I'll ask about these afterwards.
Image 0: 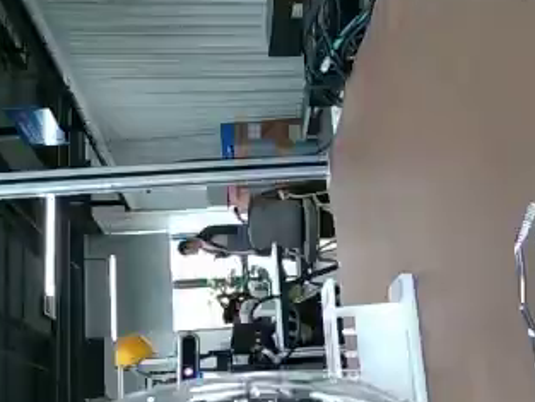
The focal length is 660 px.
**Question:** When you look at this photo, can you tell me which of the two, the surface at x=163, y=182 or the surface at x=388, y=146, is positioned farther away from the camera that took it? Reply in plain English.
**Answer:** The surface at x=163, y=182.

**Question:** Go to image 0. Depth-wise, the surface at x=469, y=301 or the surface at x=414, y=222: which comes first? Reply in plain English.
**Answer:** The surface at x=469, y=301, it seems.

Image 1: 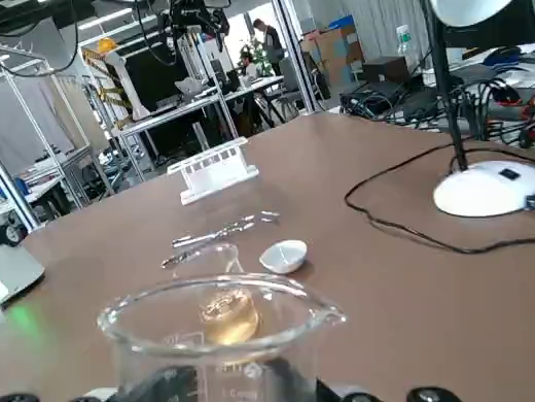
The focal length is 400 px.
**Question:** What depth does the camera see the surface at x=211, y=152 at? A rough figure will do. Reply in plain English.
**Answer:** 105 centimeters or so.

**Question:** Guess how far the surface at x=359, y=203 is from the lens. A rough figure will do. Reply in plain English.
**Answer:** Its depth is about 69 centimeters.

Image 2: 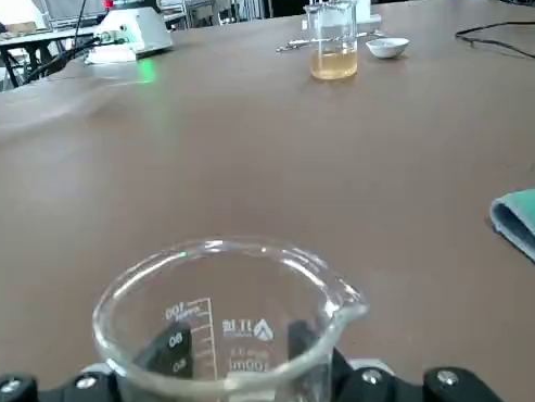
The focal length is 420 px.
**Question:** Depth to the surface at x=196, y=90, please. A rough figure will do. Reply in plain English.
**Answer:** The camera is 64 centimeters from the surface at x=196, y=90.

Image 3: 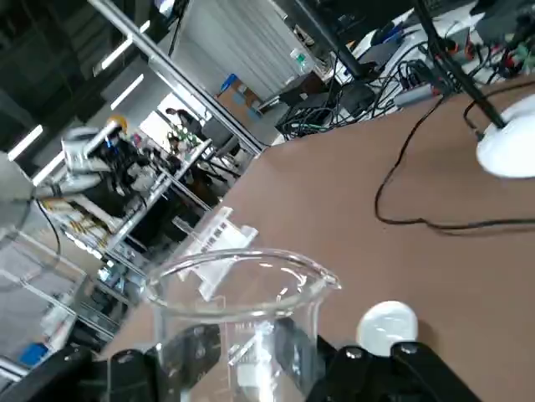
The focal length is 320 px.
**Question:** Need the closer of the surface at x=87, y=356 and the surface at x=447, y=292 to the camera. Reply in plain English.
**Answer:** The surface at x=87, y=356.

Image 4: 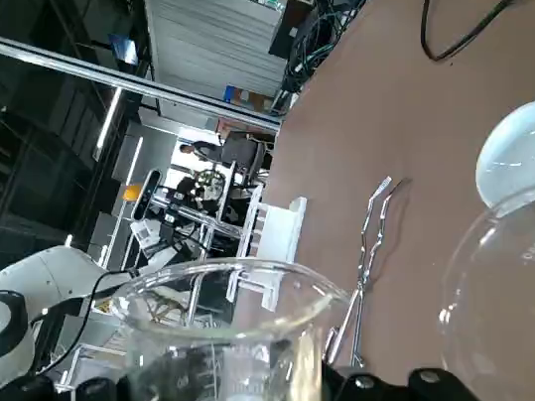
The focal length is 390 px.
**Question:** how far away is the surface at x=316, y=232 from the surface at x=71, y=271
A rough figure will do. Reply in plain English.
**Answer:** roughly 40 centimeters

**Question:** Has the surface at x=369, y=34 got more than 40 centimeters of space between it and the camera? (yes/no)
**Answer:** Yes

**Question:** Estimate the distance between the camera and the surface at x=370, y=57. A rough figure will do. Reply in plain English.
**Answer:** Somewhere near 61 centimeters.

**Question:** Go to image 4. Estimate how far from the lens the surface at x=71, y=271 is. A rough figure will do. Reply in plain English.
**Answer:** Approximately 62 centimeters.

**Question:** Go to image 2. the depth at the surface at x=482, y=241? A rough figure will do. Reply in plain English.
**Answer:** The camera is 23 centimeters from the surface at x=482, y=241.

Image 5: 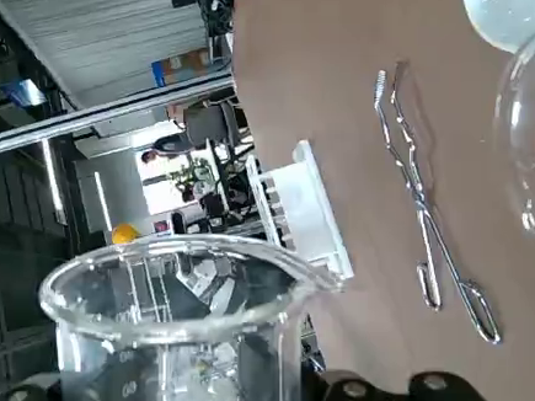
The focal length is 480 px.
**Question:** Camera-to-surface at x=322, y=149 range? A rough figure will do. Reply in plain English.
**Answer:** The camera is 69 centimeters from the surface at x=322, y=149.

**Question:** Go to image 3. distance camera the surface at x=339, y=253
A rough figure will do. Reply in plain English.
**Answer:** Maybe 53 centimeters.

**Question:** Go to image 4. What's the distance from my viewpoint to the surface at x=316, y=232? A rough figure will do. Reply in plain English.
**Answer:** 64 centimeters or so.

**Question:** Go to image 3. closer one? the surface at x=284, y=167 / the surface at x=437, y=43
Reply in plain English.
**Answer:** That would be the surface at x=437, y=43.

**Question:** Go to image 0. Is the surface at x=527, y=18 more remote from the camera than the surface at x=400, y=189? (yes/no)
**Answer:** No

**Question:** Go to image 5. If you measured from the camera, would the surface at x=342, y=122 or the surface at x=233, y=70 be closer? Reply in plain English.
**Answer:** That's the surface at x=342, y=122.

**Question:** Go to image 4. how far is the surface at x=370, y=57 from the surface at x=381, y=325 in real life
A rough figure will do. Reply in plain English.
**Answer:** Best guess: 42 centimeters.

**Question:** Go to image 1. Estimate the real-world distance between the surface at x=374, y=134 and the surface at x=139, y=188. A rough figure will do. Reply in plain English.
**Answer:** 85 centimeters or so.

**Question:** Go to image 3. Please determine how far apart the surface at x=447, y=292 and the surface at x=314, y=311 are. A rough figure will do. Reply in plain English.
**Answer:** Estimated: 29 centimeters.

